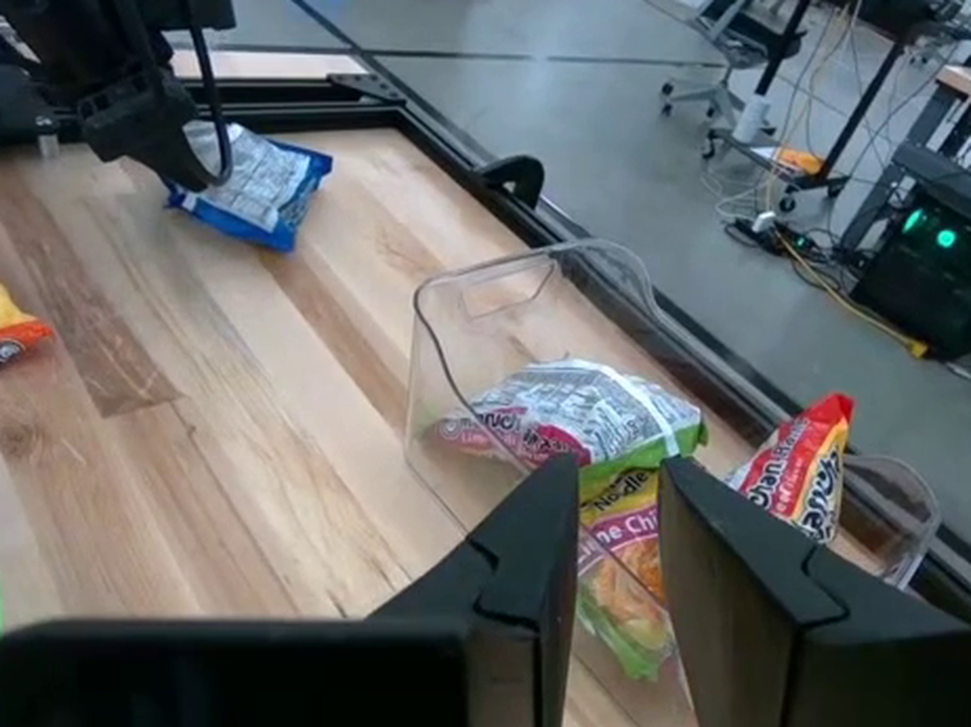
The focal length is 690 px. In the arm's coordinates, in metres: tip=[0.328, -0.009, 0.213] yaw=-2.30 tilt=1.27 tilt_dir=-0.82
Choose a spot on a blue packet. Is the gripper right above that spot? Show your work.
Blue packet: pixel (255, 206)
Going straight down, the gripper lands: below the image
Error right in the image: about -0.178 m
Error up in the image: about 0.368 m
Image right, in the arm's axes = (cos(yaw), sin(yaw)) = (cos(-2.30), sin(-2.30)) = (-0.666, -0.746)
Image up, in the arm's axes = (-sin(yaw), cos(yaw)) = (0.746, -0.666)
Move = error right * image right + error up * image up = -0.178 * (-0.666, -0.746) + 0.368 * (0.746, -0.666) = (0.393, -0.112) m
New position = tip + move = (0.328, -0.009) + (0.393, -0.112) = (0.721, -0.121) m
Distance to move = sqrt(0.393^2 + (-0.112)^2) = 0.409 m
Lined up (within 0.02 m)? 0.409 >= 0.02, so no
